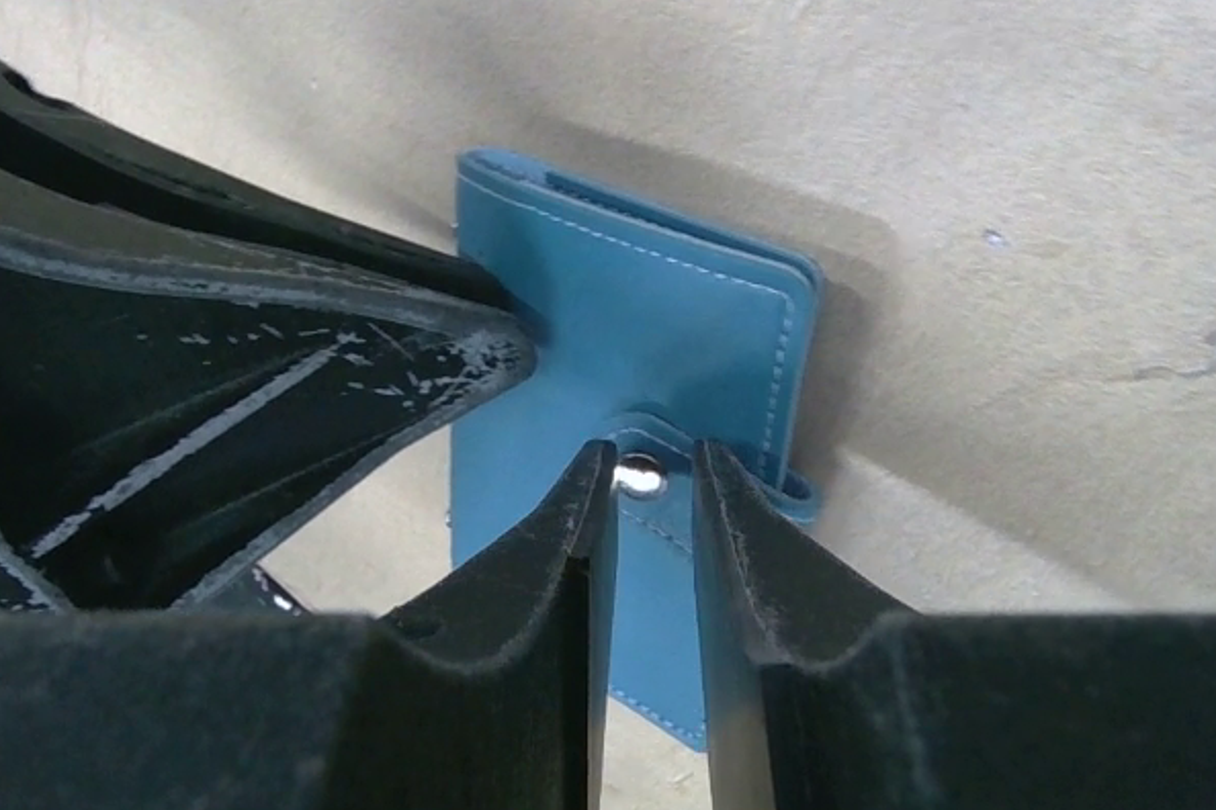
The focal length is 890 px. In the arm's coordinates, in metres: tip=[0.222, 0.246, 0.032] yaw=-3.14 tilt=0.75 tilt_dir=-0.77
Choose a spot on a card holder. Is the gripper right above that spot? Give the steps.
Card holder: at (637, 299)
Going straight down, the gripper lands at: (673, 439)
Gap right in the picture: about -0.008 m
Gap up in the picture: about 0.024 m
Picture right, in the arm's axes = (cos(yaw), sin(yaw)) = (cos(-3.14), sin(-3.14)) = (-1.000, -0.002)
Picture up, in the arm's axes = (-sin(yaw), cos(yaw)) = (0.002, -1.000)
Move = gap right * picture right + gap up * picture up = -0.008 * (-1.000, -0.002) + 0.024 * (0.002, -1.000) = (0.008, -0.024) m
Target = tip + move = (0.222, 0.246) + (0.008, -0.024) = (0.230, 0.222) m
Length of the move = sqrt(0.008^2 + (-0.024)^2) = 0.025 m
Lined up (within 0.02 m)? 0.025 >= 0.02, so no
